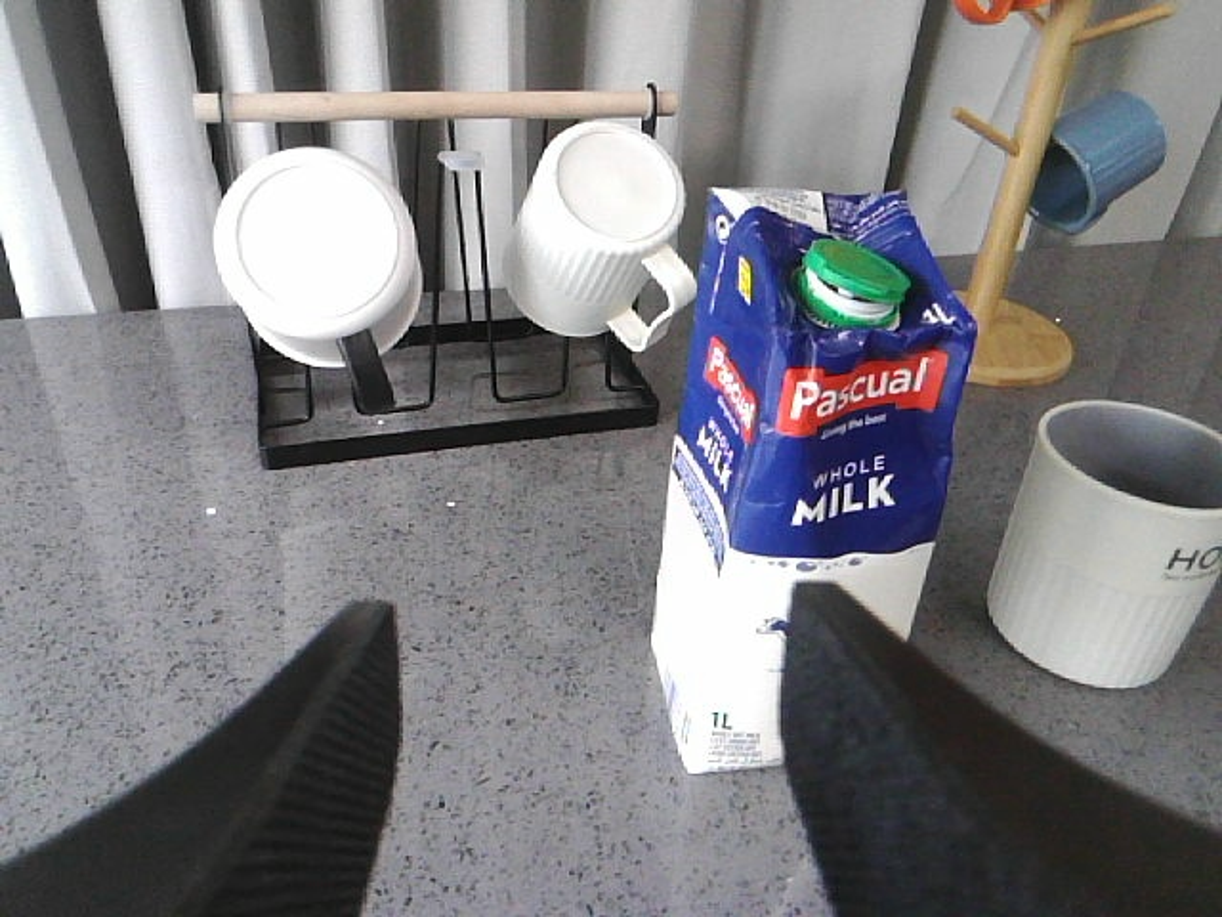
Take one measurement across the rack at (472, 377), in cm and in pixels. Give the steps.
True size ≈ 18.6 cm
Edge pixels: (435, 93), (442, 448)
Apparent size = √((442 − 435)² + (448 − 93)²) = 355 px
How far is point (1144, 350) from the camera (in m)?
0.666
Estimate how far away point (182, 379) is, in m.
0.570
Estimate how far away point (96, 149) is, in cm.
61.5
